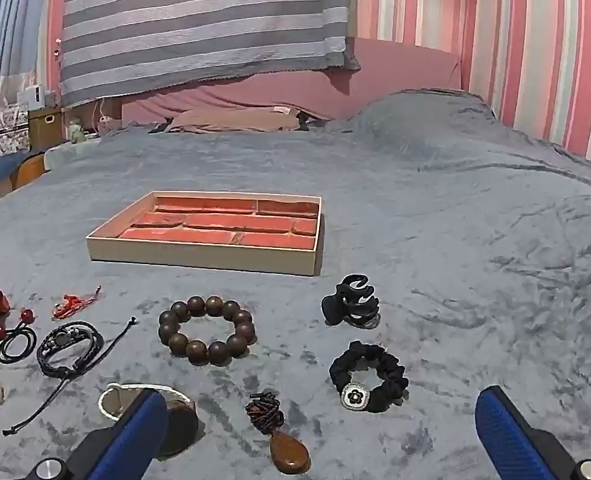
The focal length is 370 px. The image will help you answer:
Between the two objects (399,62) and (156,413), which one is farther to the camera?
(399,62)

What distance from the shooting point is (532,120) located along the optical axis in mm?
1346

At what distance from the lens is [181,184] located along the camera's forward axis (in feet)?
2.83

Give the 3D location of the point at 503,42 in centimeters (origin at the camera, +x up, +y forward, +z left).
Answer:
(105.0, 149.6, -102.2)

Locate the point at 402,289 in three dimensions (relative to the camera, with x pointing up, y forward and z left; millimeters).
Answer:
(-58, 430, -127)

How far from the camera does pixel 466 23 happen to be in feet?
6.07

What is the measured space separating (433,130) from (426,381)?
1089 millimetres

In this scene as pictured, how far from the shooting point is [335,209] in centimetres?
71.9

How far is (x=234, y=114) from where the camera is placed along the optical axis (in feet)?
6.17

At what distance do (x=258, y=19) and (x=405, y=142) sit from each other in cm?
121.9

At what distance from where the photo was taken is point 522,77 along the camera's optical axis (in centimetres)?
138.6

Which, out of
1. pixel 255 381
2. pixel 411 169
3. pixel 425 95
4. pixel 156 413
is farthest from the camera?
pixel 425 95

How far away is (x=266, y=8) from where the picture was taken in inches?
69.86

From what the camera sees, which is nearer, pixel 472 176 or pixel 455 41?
pixel 472 176

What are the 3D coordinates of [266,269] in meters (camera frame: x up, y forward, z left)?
(-0.036, 0.467, 0.036)

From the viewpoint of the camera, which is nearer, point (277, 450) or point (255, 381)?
point (277, 450)

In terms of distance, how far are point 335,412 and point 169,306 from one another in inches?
8.41

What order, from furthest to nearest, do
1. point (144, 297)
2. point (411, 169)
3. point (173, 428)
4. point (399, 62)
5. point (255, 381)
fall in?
1. point (399, 62)
2. point (411, 169)
3. point (144, 297)
4. point (255, 381)
5. point (173, 428)

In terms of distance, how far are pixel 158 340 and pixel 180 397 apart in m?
0.09

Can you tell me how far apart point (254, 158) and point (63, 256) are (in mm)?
713

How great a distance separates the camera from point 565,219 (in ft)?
1.60

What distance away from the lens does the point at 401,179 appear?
36.47 inches

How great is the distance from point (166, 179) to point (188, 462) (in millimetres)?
789
